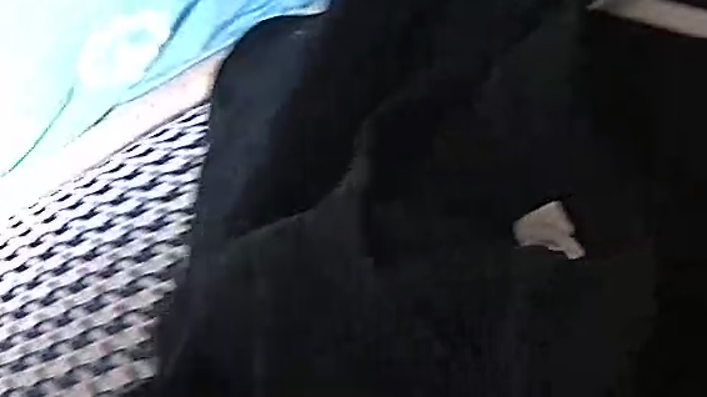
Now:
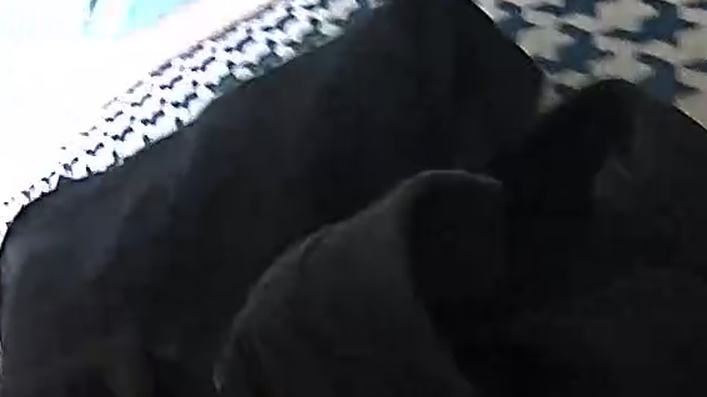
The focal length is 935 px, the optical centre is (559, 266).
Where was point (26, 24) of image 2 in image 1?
[98, 51]
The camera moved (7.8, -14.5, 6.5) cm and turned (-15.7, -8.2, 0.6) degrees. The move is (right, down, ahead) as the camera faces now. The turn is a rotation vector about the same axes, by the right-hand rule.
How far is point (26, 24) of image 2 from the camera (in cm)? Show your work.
Same point in image 1: (98, 51)
Lens distortion: too large to triangulate
Depth by eye ≈ 45.1 cm
